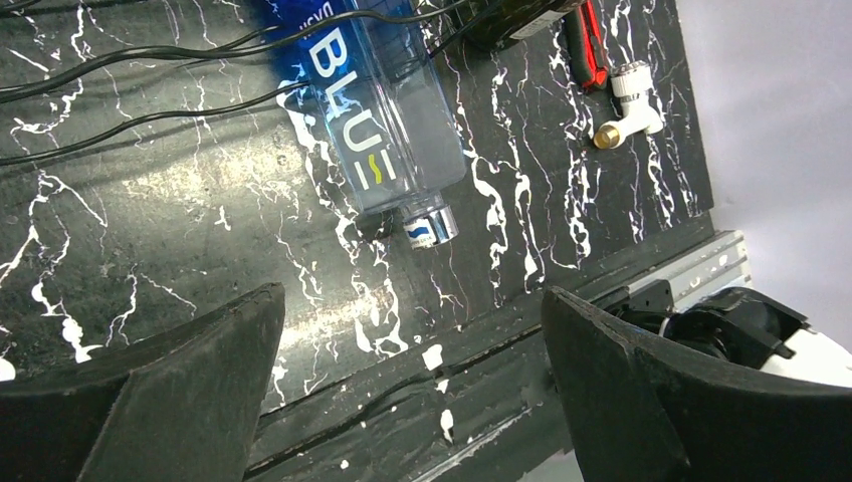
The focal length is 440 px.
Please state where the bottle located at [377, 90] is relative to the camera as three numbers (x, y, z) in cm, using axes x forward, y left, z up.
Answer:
(24.7, 2.3, 8.8)
